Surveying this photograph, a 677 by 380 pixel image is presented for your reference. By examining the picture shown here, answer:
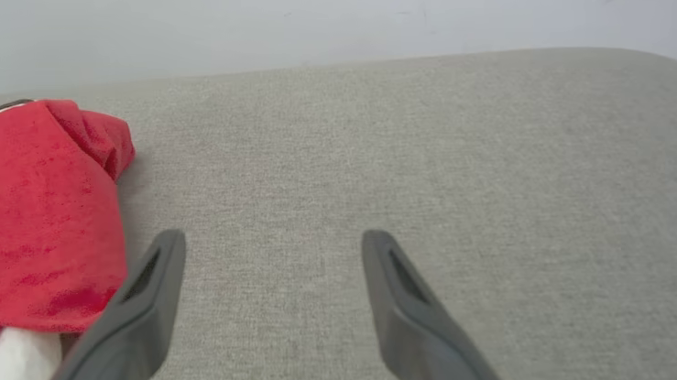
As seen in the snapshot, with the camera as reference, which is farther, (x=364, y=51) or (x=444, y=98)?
(x=364, y=51)

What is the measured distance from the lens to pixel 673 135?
0.302m

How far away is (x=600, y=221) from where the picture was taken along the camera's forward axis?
0.791 ft

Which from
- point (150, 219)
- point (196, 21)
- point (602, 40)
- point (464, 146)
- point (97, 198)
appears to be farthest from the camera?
point (602, 40)

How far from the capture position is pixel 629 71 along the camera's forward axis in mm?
376

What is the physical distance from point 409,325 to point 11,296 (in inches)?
6.12

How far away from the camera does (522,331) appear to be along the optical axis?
7.55 inches

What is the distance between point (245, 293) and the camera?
0.199 meters

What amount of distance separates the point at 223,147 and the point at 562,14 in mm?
478

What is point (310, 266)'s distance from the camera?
0.212 meters

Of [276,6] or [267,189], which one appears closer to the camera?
[267,189]

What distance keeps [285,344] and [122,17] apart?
0.499 meters

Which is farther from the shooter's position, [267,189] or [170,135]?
[170,135]

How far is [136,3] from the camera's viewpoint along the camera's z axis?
513mm

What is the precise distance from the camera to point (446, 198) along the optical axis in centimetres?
25.0

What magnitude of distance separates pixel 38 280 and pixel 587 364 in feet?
0.710

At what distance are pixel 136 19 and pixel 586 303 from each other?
0.540 m

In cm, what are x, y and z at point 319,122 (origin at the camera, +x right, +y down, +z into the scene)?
(-1.4, -4.6, 30.9)

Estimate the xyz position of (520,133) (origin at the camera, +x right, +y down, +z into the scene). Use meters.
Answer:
(0.111, -0.035, 0.299)

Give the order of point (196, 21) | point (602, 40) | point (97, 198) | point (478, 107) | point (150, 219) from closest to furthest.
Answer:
1. point (97, 198)
2. point (150, 219)
3. point (478, 107)
4. point (196, 21)
5. point (602, 40)

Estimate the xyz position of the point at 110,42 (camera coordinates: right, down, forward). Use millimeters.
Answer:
(-287, -188, 538)

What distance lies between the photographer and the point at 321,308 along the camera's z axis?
0.196 meters
